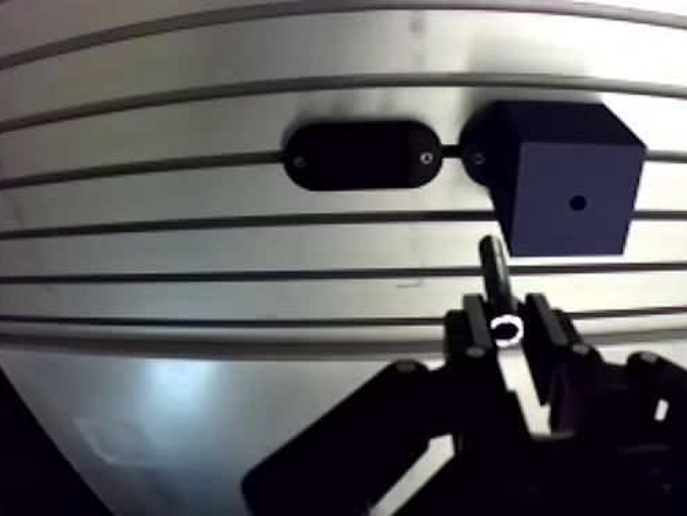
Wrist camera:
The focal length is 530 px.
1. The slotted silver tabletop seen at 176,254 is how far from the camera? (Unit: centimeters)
38.6
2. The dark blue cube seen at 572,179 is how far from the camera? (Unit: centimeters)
27.9
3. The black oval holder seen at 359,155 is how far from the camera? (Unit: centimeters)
32.6
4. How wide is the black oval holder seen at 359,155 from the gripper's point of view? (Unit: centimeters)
4.4
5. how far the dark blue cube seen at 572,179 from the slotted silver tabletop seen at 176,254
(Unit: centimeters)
29.7
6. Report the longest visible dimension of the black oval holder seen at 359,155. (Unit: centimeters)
10.6
